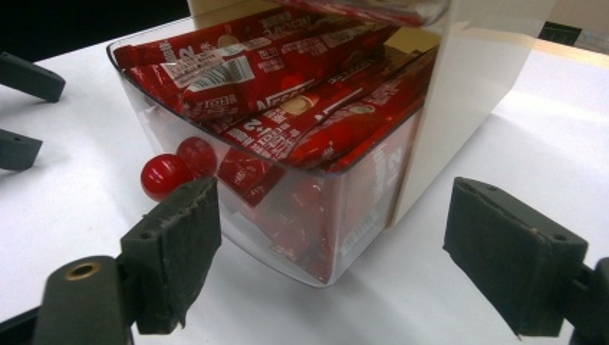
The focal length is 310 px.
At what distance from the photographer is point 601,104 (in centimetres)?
23.0

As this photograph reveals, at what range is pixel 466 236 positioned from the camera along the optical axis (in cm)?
8.5

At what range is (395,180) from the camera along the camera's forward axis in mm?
108

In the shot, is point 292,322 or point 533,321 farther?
point 292,322

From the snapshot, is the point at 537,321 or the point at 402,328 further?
the point at 402,328

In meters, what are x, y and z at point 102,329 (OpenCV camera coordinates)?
(-0.030, 0.024, 0.047)

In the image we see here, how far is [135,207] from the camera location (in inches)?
6.88

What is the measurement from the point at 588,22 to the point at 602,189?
1.94 metres

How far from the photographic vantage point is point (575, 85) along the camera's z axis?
0.25m

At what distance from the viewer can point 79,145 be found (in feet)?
0.71

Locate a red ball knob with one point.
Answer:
(160, 176)

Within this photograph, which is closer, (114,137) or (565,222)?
(565,222)

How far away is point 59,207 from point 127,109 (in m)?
0.10

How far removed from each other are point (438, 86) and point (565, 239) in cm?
4.8

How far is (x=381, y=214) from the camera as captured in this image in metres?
0.12

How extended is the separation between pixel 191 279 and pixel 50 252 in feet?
0.42

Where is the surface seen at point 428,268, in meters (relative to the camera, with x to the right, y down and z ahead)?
(0.057, 0.044, 0.143)

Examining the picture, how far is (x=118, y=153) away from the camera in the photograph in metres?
0.21
